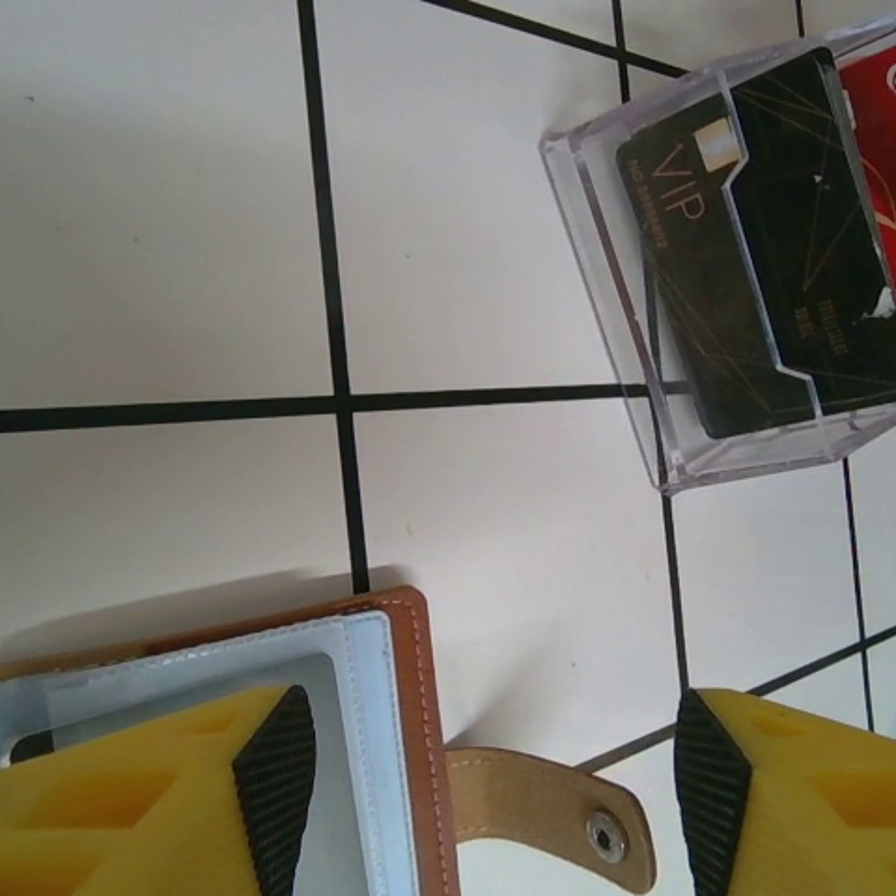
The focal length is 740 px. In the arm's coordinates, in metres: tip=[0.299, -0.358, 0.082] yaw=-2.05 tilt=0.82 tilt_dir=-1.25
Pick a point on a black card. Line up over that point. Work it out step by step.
Black card: at (826, 303)
Where the gripper would land: (287, 646)
Error right in the image: about 0.113 m
Error up in the image: about 0.078 m
Image right, in the arm's axes = (cos(yaw), sin(yaw)) = (cos(-2.05), sin(-2.05)) = (-0.461, -0.887)
Image up, in the arm's axes = (-sin(yaw), cos(yaw)) = (0.887, -0.461)
Move = error right * image right + error up * image up = 0.113 * (-0.461, -0.887) + 0.078 * (0.887, -0.461) = (0.017, -0.136) m
New position = tip + move = (0.299, -0.358) + (0.017, -0.136) = (0.316, -0.494) m
Length of the move = sqrt(0.017^2 + (-0.136)^2) = 0.137 m
Lined up before moving (within 0.02 m)? 0.137 >= 0.02, so no
